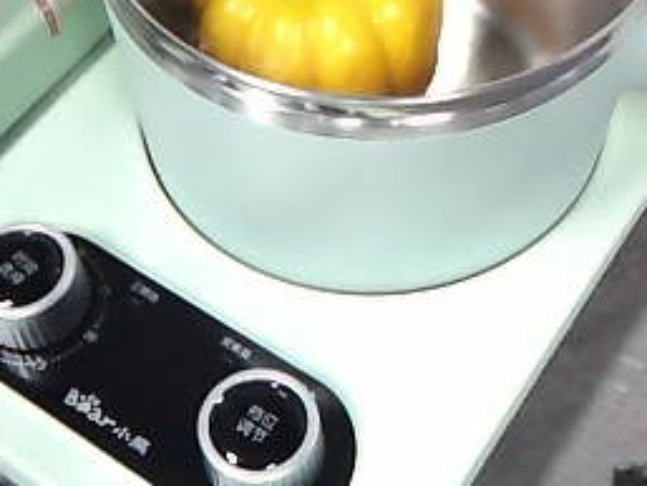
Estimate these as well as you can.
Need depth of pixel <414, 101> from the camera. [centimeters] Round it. Looks like 27 cm.
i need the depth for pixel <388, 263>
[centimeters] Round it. I'd estimate 33 cm.
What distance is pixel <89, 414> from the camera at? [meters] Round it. It's roughly 0.32 m from the lens.
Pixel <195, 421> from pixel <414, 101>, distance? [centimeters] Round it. Around 11 cm.
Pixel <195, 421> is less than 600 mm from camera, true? yes
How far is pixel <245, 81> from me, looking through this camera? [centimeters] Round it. Somewhere near 27 cm.
